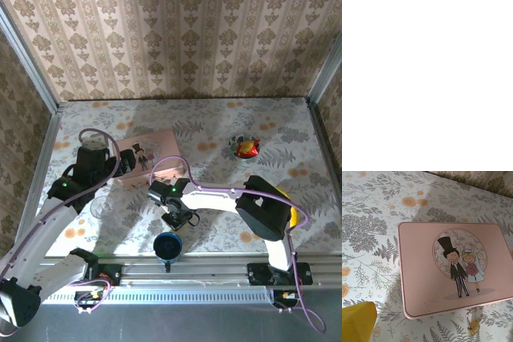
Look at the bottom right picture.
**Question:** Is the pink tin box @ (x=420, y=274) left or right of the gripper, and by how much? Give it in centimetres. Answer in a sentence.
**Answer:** The side offset from the fingertips to the pink tin box @ (x=420, y=274) works out to 4.0 cm left.

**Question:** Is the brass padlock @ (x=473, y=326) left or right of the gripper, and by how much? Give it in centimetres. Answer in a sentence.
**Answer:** The side offset from the fingertips to the brass padlock @ (x=473, y=326) works out to 6.2 cm right.

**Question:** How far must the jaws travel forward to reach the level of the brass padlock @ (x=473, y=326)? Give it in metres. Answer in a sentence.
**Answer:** To be level with the brass padlock @ (x=473, y=326), the gripper must still advance 0.126 m.

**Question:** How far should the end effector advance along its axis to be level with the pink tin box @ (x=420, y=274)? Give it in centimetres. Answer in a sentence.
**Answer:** Counting only the direction the gripper points, the pink tin box @ (x=420, y=274) is ahead of the jaw tips by 13.1 cm.

